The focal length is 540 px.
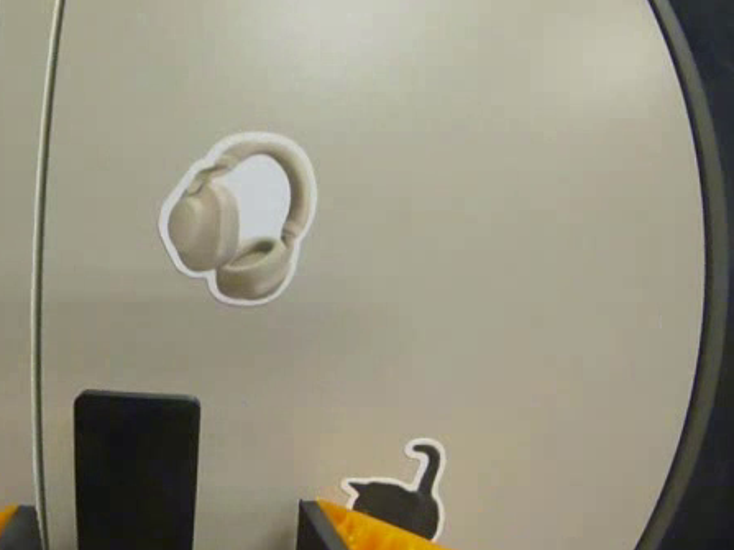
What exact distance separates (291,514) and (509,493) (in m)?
0.08

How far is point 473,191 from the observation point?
0.17 meters

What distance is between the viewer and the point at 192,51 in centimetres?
14.4

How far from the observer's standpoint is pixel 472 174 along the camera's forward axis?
16.9 centimetres

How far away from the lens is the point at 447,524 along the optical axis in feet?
0.56

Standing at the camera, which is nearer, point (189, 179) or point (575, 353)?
point (189, 179)

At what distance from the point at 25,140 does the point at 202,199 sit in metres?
0.06

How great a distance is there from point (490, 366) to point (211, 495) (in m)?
0.10

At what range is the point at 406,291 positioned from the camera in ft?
0.53

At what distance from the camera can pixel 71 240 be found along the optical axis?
0.13 m

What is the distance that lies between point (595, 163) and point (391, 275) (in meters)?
0.10

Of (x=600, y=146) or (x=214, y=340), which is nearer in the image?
(x=214, y=340)

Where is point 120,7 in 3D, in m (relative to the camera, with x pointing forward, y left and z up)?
(0.137, 0.071, 0.100)

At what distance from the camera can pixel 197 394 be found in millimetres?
144

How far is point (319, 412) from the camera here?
6.09 inches

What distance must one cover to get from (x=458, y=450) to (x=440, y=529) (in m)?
0.04

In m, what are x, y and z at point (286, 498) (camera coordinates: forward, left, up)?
(0.152, 0.020, -0.080)

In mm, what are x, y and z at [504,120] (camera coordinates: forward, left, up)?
(174, -52, 58)

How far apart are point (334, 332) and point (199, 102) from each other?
0.288 ft

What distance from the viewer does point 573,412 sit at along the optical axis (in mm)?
183
